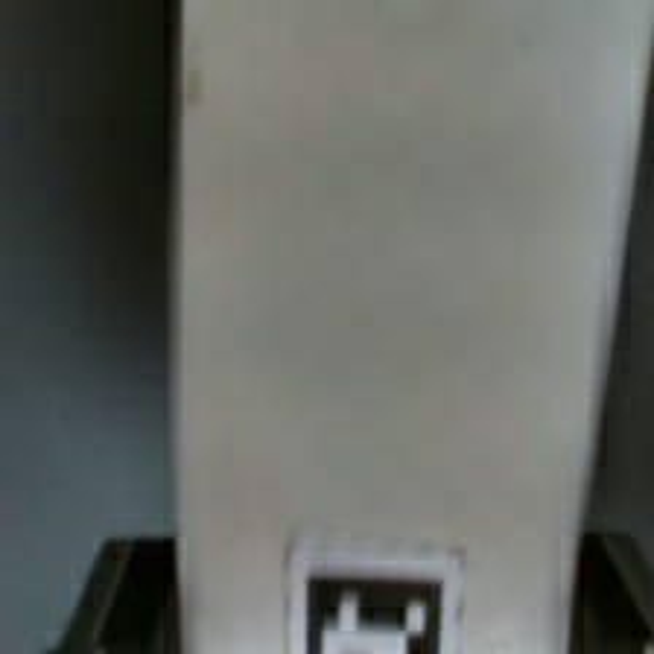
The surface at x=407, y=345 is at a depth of 6.5 centimeters.
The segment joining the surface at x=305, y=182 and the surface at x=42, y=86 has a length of 6.1 centimeters.
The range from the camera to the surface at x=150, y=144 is 9.0 centimeters.
